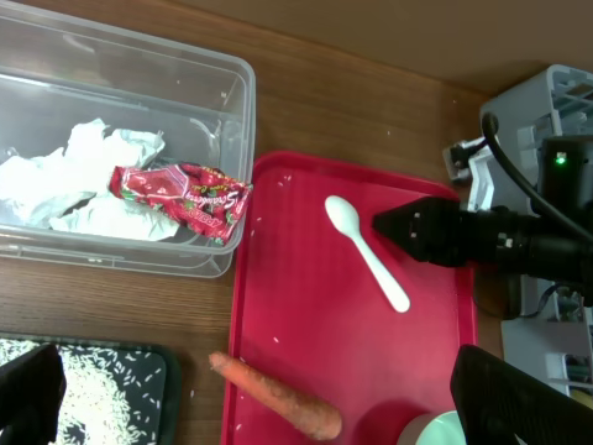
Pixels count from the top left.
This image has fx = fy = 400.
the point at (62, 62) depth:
14.5 inches
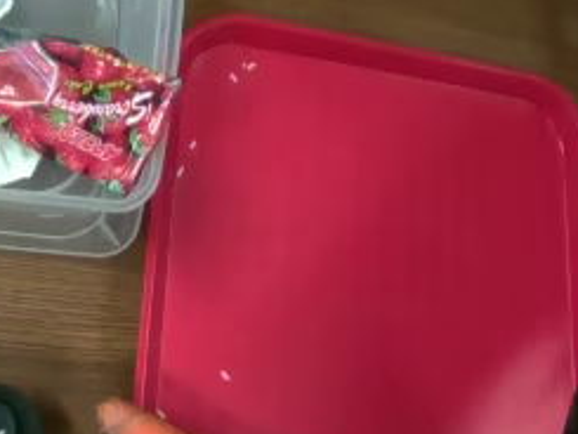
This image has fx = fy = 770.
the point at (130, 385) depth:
16.1 inches
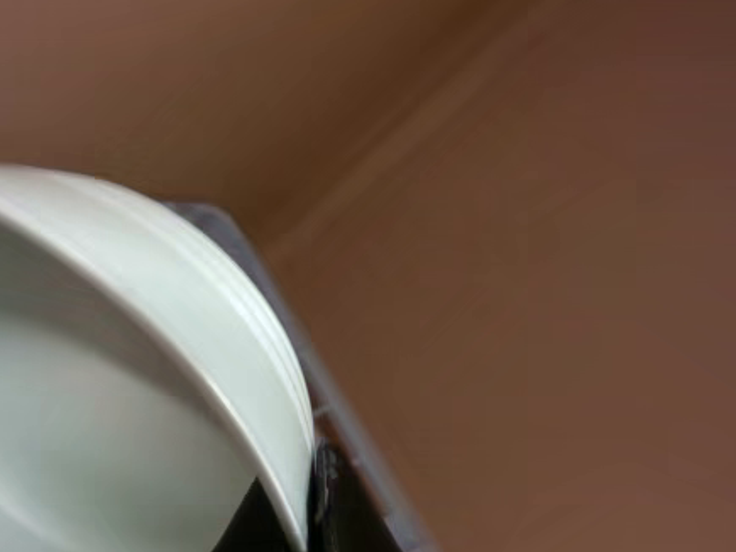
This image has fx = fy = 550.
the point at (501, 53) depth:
21.3 inches
